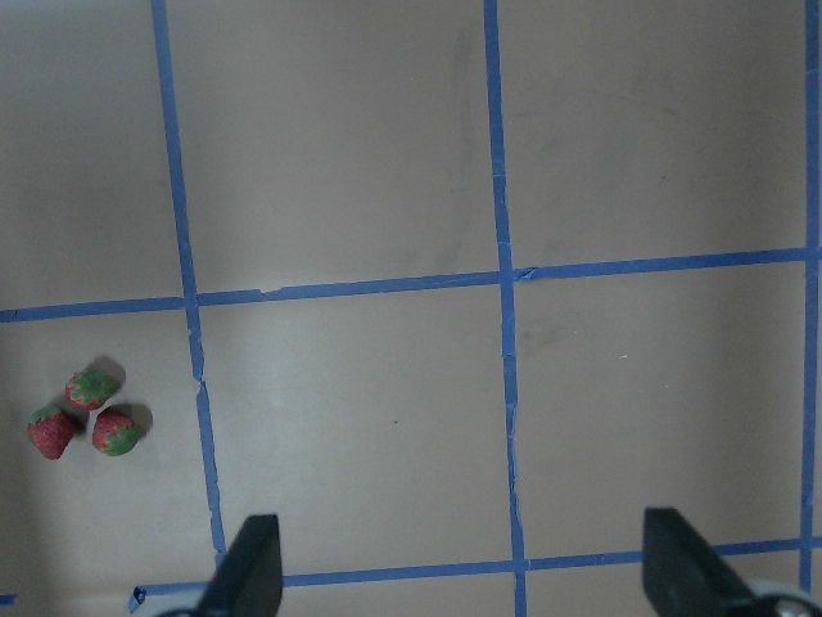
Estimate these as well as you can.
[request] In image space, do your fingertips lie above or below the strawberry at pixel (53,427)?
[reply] below
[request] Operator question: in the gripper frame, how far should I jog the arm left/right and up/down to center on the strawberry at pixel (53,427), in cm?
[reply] left 28.6 centimetres, down 6.0 centimetres
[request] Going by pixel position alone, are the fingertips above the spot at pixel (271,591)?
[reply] yes
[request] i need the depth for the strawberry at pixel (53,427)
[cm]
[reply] ~44.8 centimetres
